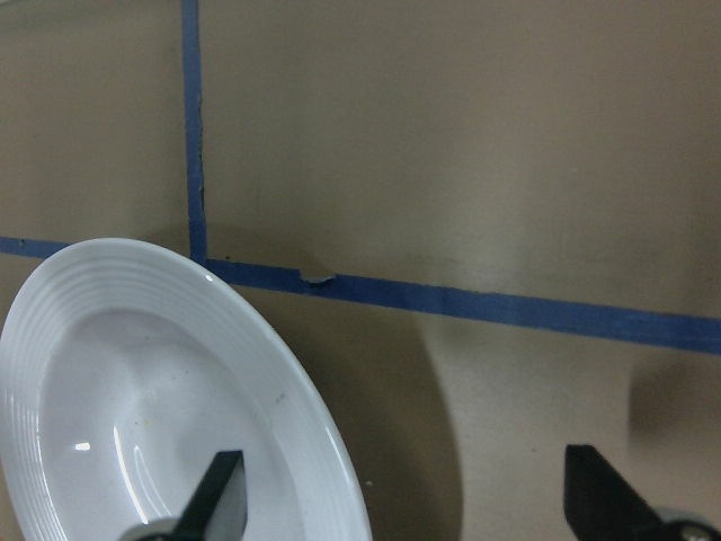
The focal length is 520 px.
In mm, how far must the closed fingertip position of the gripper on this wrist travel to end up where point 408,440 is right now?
34

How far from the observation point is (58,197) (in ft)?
0.90

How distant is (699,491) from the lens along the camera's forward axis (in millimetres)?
149

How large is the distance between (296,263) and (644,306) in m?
0.12

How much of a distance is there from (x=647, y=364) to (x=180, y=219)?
0.618 feet

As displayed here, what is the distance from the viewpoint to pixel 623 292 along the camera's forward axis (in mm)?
151

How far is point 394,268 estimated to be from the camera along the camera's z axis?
18.5 centimetres

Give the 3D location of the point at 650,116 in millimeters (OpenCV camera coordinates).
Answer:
(78, -42, 141)

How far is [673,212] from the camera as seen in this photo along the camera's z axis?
0.14m

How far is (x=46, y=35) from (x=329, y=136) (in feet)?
0.57

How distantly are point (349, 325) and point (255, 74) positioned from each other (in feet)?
0.34

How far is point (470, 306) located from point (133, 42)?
185 millimetres

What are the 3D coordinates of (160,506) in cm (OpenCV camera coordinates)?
(-10.1, 11.8, 26.0)

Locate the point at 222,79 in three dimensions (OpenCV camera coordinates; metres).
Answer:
(-0.056, -0.076, 0.209)

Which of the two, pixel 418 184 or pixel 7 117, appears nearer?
pixel 418 184

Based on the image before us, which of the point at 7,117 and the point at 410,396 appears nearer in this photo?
the point at 410,396

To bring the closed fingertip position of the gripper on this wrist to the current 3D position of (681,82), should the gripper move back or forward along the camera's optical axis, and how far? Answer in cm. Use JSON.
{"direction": "back", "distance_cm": 2.3}

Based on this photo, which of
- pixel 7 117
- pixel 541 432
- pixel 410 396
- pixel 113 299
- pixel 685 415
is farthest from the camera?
pixel 7 117

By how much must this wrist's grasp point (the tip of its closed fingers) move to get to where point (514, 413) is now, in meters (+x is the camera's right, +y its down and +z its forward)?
(0.038, -0.011, 0.012)

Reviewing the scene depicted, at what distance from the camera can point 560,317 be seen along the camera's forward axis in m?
0.16

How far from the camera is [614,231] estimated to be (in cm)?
15.0

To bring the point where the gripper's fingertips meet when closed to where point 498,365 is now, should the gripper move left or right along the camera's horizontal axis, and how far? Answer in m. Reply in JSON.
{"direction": "right", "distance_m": 0.033}

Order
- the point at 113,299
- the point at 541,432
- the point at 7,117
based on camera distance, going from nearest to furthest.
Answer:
the point at 541,432
the point at 113,299
the point at 7,117

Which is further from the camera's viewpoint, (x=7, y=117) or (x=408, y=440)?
(x=7, y=117)

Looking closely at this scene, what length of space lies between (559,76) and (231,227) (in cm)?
13.6

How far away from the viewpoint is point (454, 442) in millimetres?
184

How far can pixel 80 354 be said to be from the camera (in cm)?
24.5
